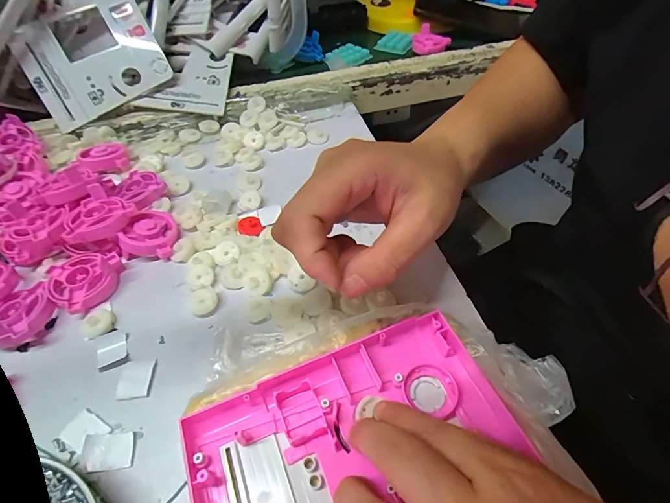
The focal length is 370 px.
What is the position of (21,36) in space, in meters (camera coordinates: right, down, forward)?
(-0.340, -0.233, 0.404)

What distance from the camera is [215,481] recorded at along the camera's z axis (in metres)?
0.190

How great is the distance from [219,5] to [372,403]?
1.762 feet

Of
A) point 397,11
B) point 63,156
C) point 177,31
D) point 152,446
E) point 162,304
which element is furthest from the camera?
point 397,11

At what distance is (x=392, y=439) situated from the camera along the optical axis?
0.520ft

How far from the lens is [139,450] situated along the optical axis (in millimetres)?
231

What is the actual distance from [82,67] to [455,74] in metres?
0.458

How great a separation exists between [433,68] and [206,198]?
353mm

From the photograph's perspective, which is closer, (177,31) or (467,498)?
(467,498)

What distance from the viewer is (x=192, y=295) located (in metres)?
0.295

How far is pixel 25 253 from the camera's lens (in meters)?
0.314

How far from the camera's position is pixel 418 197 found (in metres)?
0.193

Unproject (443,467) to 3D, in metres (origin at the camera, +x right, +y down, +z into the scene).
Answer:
(0.042, 0.083, 0.144)

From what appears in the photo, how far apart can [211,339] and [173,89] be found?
0.336 m

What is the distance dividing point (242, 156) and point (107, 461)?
29.6 cm

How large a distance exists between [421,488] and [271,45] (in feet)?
1.726

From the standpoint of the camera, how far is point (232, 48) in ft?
1.585

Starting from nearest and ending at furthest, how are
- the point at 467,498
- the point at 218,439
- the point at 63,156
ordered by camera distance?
the point at 467,498
the point at 218,439
the point at 63,156

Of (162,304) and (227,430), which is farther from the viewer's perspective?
(162,304)

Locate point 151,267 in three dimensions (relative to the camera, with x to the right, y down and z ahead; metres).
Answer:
(-0.158, 0.014, 0.321)

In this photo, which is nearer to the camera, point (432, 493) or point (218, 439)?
point (432, 493)

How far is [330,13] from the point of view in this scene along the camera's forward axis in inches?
23.91

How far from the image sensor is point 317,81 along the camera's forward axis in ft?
1.582
